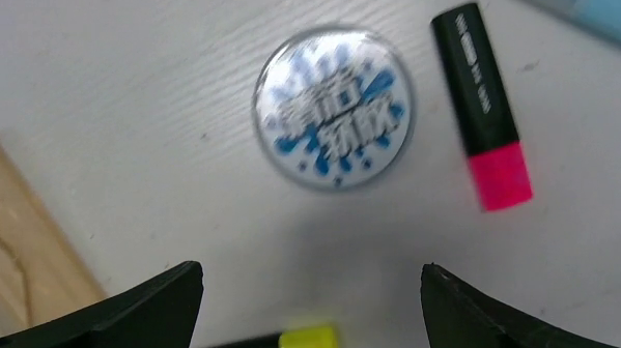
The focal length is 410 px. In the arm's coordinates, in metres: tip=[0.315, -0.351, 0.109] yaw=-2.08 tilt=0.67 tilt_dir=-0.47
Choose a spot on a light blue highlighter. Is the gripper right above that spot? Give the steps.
Light blue highlighter: at (618, 5)
Spot straight below the gripper: (320, 222)
Error right in the picture ≈ 0.141 m
Error up in the picture ≈ 0.109 m
Picture right, in the arm's axes = (cos(yaw), sin(yaw)) = (cos(-2.08), sin(-2.08)) = (-0.487, -0.873)
Picture up, in the arm's axes = (-sin(yaw), cos(yaw)) = (0.873, -0.487)
Move = error right · picture right + error up · picture up = 0.141 · (-0.487, -0.873) + 0.109 · (0.873, -0.487) = (0.026, -0.176) m
Goal = tip + move = (0.315, -0.351) + (0.026, -0.176) = (0.341, -0.527) m
Length of the move = √(0.026² + (-0.176)²) = 0.178 m
Lined up (within 0.02 m)? 0.178 ≥ 0.02, so no
